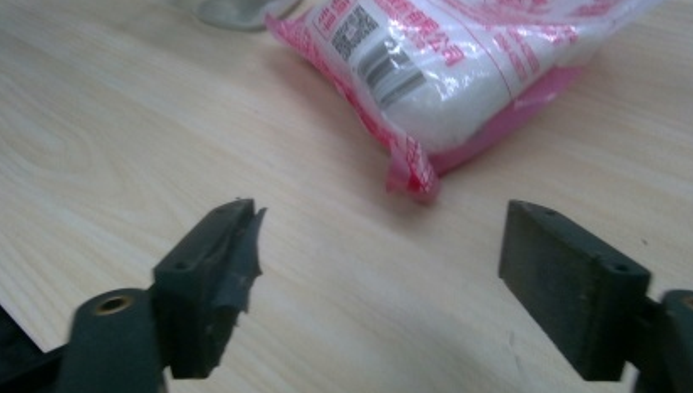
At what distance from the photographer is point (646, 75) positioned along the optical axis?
0.203m

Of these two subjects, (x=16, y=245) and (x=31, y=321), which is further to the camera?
(x=16, y=245)

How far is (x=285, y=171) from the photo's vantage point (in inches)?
7.20

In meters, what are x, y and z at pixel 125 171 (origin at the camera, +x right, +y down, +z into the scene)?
(-0.116, -0.013, 0.192)

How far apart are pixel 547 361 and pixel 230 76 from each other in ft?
0.719

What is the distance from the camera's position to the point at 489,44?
14.4 centimetres

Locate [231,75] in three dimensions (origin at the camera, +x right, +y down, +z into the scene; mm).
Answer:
(-72, -76, 229)

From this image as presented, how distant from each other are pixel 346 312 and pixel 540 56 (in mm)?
127

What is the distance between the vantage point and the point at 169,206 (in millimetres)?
177

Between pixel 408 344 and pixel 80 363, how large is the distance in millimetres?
107

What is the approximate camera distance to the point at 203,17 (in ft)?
0.868

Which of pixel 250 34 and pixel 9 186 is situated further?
pixel 250 34

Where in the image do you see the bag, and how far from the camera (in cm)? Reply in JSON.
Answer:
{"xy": [461, 69], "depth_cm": 14.4}

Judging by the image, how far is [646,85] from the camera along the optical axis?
198 millimetres

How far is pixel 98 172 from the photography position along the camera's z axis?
0.192 m

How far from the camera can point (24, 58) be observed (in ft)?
0.848

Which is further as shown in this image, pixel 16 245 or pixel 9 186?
pixel 9 186

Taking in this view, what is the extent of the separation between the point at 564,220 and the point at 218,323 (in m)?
0.080
